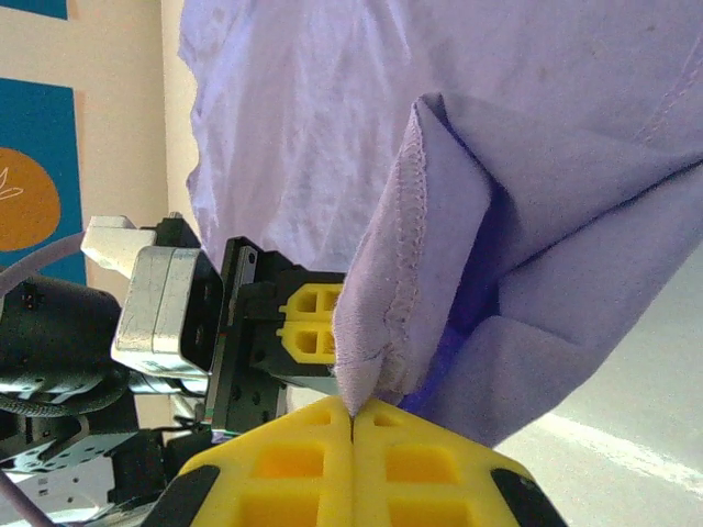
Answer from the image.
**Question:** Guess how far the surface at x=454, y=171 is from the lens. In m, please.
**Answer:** About 0.117 m from the camera.

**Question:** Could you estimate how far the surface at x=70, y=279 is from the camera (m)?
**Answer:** Depth: 0.724 m.

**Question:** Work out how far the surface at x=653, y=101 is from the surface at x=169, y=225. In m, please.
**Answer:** It's about 0.181 m.

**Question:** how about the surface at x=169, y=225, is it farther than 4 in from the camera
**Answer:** Yes.

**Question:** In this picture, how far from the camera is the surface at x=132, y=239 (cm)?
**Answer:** 16.8 cm from the camera.

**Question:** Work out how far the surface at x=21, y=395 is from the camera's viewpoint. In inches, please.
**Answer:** About 8.1 in.

